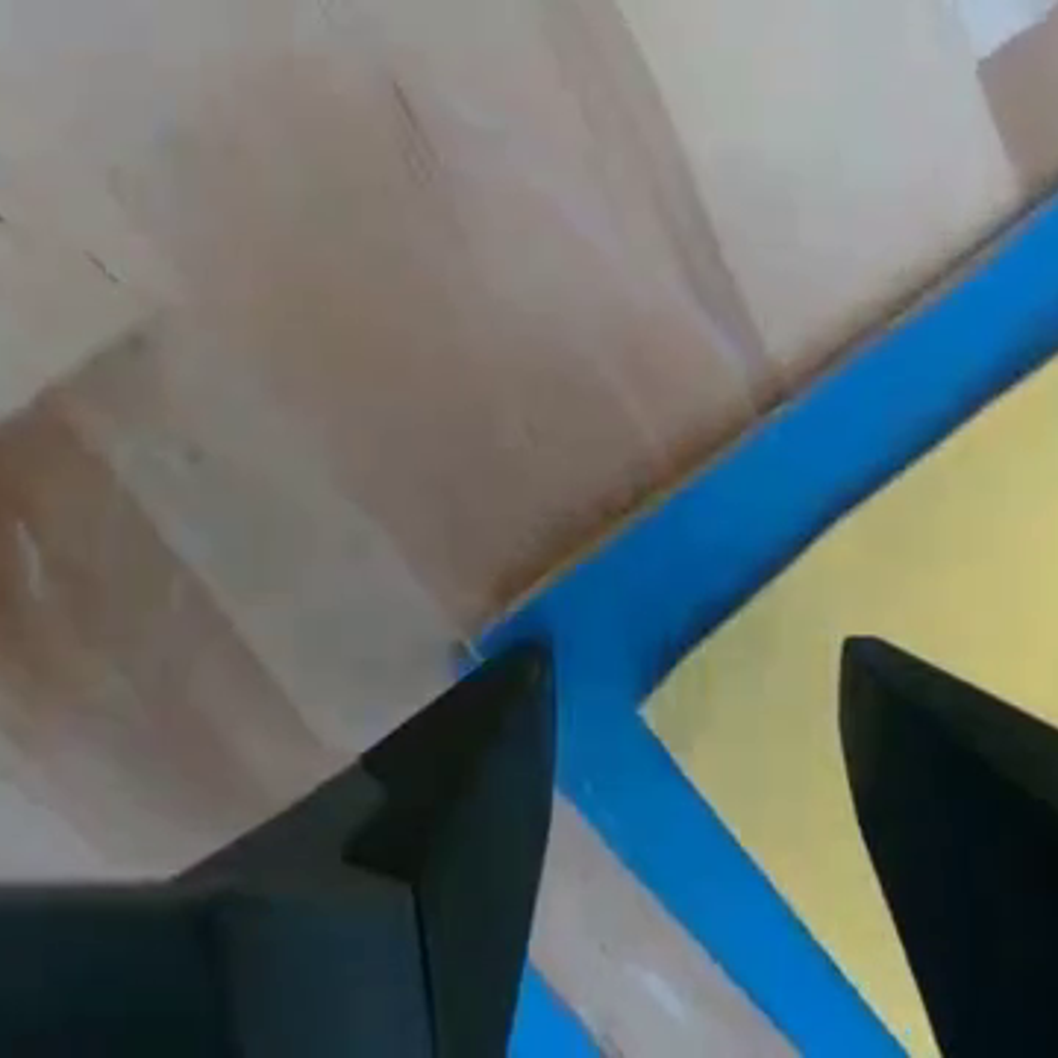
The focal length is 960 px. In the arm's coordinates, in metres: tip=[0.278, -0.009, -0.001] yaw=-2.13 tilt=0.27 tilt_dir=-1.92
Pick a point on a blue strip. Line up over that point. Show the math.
Blue strip: at (918, 327)
Spot straight below the gripper: (679, 654)
Gap right in the image ≈ 0.029 m
Gap up in the image ≈ 0.040 m
Image right, in the arm's axes = (cos(yaw), sin(yaw)) = (cos(-2.13), sin(-2.13)) = (-0.531, -0.848)
Image up, in the arm's axes = (-sin(yaw), cos(yaw)) = (0.848, -0.531)
Move = gap right × image right + gap up × image up = 0.029 × (-0.531, -0.848) + 0.040 × (0.848, -0.531) = (0.019, -0.046) m
Target = tip + move = (0.278, -0.009) + (0.019, -0.046) = (0.297, -0.055) m
Length of the move = √(0.019² + (-0.046)²) = 0.050 m
Already lined up (within 0.02 m)? 0.050 ≥ 0.02, so no
